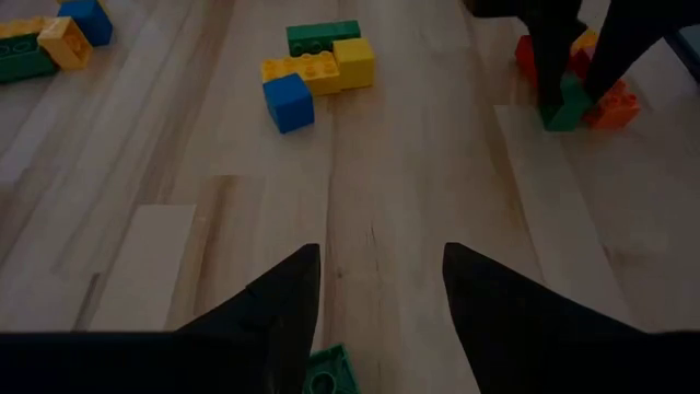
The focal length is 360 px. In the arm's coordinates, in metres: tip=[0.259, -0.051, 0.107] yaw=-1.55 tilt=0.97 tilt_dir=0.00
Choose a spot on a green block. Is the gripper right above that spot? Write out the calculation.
Green block: at (327, 379)
Spot straight below the gripper: (364, 349)
Offset right in the image ≈ -0.019 m
Offset up in the image ≈ -0.020 m
Image right, in the arm's axes = (cos(yaw), sin(yaw)) = (cos(-1.55), sin(-1.55)) = (0.021, -1.000)
Image up, in the arm's axes = (-sin(yaw), cos(yaw)) = (1.000, 0.021)
Move = offset right * image right + offset up * image up = -0.019 * (0.021, -1.000) + (-0.020) * (1.000, 0.021) = (-0.020, 0.019) m
New position = tip + move = (0.259, -0.051) + (-0.020, 0.019) = (0.239, -0.032) m
Length of the move = sqrt((-0.020)^2 + 0.019^2) = 0.028 m
Lined up (within 0.02 m)? 0.028 >= 0.02, so no
